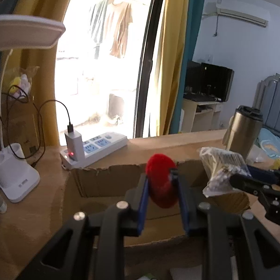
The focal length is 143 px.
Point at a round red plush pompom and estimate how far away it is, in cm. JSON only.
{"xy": [161, 181], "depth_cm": 11.0}
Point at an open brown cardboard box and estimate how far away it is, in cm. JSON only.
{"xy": [116, 178], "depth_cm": 21.9}
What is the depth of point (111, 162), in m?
0.33
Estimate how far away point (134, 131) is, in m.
1.38
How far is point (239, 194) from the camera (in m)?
0.20
